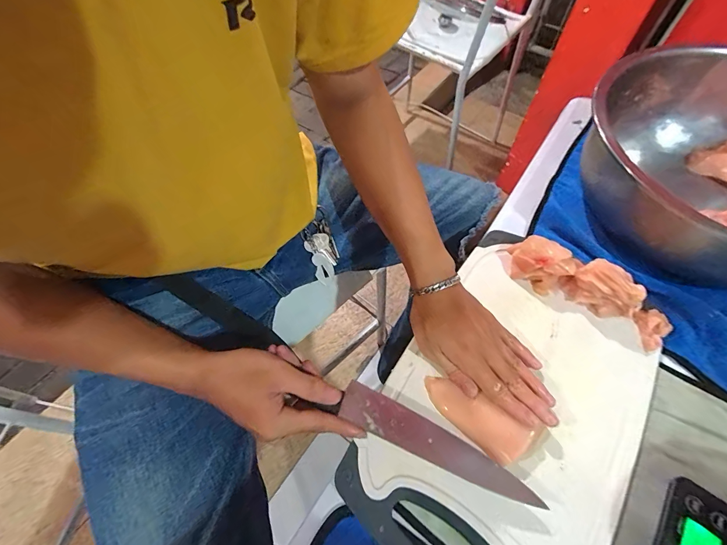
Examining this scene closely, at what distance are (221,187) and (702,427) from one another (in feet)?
1.717

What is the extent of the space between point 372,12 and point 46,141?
23.1 centimetres

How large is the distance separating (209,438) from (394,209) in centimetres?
31.2

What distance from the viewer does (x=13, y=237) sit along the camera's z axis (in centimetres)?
21.5

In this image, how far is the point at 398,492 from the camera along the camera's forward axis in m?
0.318

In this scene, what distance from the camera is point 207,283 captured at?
0.388m

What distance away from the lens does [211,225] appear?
308 mm

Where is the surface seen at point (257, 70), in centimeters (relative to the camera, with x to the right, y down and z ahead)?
(-7.1, -13.5, 22.4)

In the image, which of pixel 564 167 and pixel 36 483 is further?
pixel 36 483

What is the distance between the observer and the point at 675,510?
12.00 inches

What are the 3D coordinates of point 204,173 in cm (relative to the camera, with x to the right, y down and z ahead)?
(-12.3, -7.7, 26.2)

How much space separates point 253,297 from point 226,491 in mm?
206

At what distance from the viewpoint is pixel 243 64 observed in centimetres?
21.6

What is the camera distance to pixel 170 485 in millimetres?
320

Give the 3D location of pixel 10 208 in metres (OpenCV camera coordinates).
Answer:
(-0.207, -0.037, 0.198)

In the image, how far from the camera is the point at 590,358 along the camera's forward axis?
1.238 ft

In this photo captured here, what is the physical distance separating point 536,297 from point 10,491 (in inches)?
44.30

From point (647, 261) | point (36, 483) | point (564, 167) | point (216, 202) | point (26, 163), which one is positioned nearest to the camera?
point (26, 163)

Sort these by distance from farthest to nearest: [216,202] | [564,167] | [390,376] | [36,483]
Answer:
[36,483] → [564,167] → [390,376] → [216,202]

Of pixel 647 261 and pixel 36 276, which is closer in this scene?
pixel 36 276

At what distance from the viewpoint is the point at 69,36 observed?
0.163 meters

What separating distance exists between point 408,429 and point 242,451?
19.2 cm

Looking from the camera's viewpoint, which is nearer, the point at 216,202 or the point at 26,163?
the point at 26,163
